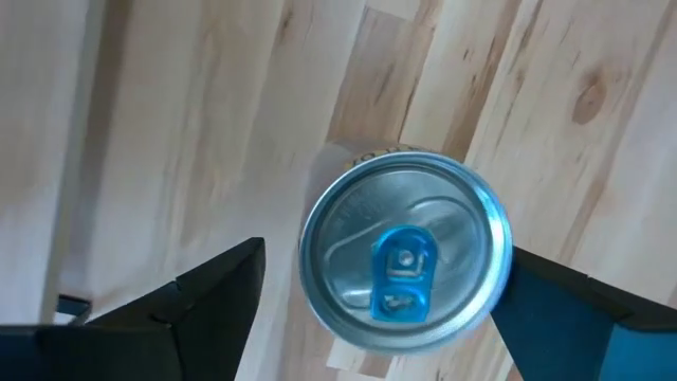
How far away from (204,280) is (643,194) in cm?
26.9

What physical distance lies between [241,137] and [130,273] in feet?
0.36

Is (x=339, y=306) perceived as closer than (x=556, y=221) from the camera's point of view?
Yes

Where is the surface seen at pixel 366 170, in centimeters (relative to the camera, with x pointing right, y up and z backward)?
(0.6, 0.5, -7.6)

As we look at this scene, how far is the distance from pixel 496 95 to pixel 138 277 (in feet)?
0.80

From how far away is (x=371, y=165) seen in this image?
2.98 inches

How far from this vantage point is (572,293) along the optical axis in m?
0.07

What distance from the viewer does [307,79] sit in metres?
0.19

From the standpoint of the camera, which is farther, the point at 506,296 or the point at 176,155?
the point at 176,155

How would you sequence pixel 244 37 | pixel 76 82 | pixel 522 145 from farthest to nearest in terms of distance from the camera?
pixel 522 145 > pixel 244 37 > pixel 76 82

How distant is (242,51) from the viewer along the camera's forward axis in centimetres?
18.9

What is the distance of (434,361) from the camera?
23.6cm

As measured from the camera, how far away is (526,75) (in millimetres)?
200

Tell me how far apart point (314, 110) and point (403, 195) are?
0.13 meters

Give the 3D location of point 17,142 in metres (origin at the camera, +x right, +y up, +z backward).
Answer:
(-0.141, 0.022, -0.148)

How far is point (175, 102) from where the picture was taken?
0.629ft

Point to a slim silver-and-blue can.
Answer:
(405, 260)

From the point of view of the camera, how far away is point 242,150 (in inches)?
7.86
